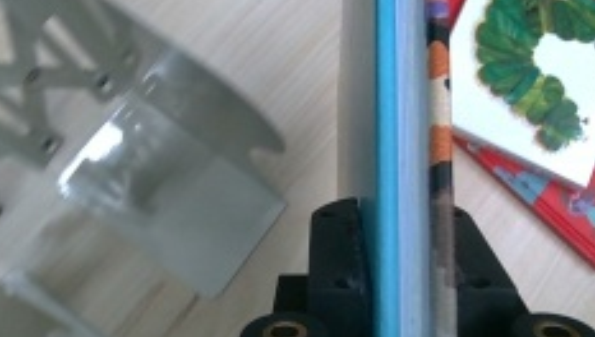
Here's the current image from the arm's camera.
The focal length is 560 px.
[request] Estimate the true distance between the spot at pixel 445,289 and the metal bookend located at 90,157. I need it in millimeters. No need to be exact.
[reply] 357 millimetres
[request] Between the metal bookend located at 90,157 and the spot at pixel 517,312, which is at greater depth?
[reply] The metal bookend located at 90,157
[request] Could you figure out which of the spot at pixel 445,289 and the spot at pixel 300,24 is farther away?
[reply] The spot at pixel 300,24
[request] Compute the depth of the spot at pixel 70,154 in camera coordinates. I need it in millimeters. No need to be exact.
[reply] 391 millimetres
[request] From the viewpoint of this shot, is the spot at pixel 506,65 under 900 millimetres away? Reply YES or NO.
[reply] YES
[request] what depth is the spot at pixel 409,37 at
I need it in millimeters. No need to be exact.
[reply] 82 millimetres
